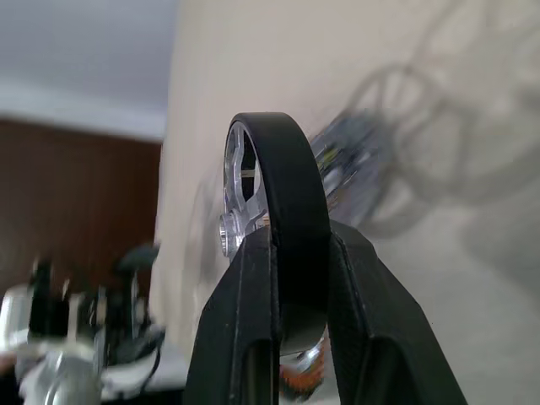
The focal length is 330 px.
Estimate the camera's range to the spot at (372, 251). Answer in millimeters.
74 millimeters
How far apart, point to point, are the spot at (392, 77) and the spot at (504, 263) in millimeters?
109 millimeters
Check if the spot at (392, 77) is closer to camera than the spot at (335, 239). Answer yes or no.
no
How far is the spot at (338, 150) away from the spot at (436, 143) in millimeters?
54 millimeters
How far does the camera sit from the spot at (436, 143) in millimeters?
155 millimeters
How far is the spot at (338, 150) from me, looking through this camera in millimeters?
193 millimeters
What distance separates the spot at (372, 251) from the spot at (497, 108) in millimeters?
104 millimeters
Please report the distance between the lens and the spot at (504, 263). Answer in millimeters.
125 millimeters
